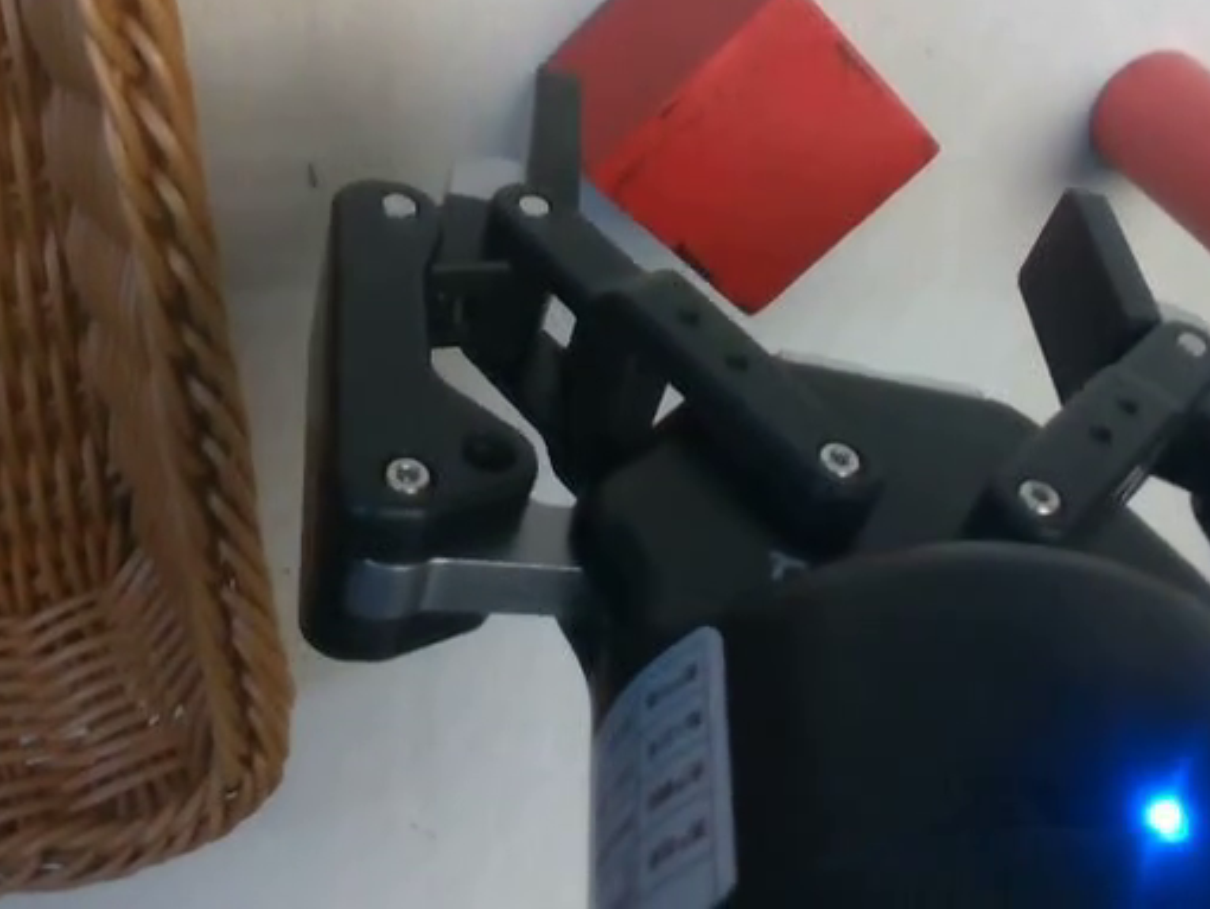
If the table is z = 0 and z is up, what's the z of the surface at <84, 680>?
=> About 3.3 cm
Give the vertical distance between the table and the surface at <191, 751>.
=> About 5.6 cm
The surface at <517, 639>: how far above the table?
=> About 0.0 cm
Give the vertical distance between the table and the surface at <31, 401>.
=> About 1.7 cm
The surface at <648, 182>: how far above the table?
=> About 5.0 cm
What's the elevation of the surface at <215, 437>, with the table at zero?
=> About 6.8 cm
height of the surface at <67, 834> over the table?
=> About 6.5 cm
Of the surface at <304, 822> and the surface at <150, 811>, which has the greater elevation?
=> The surface at <150, 811>
